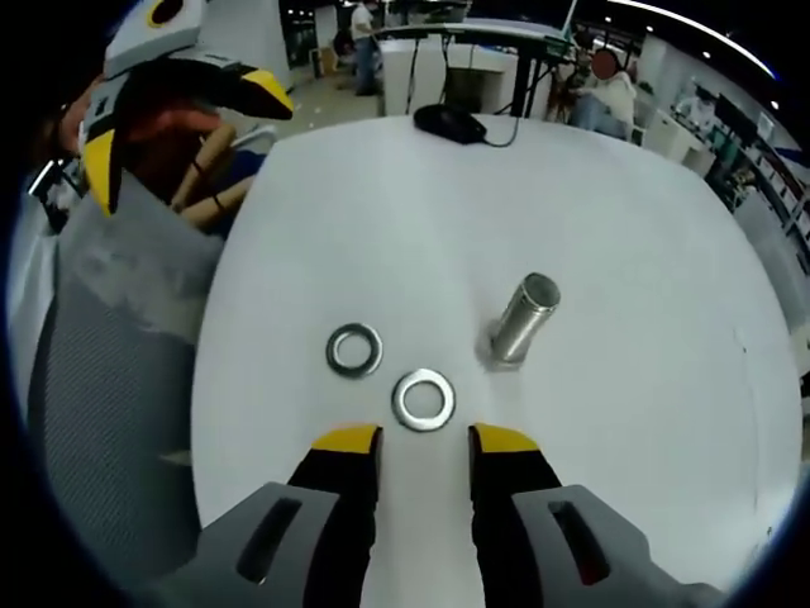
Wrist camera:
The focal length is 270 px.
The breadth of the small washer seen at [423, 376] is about 1.4 inches.
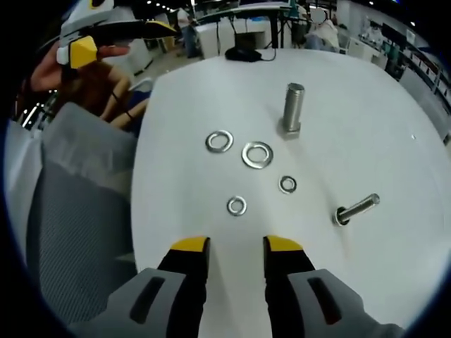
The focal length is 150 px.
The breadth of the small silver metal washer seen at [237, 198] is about 0.7 inches.
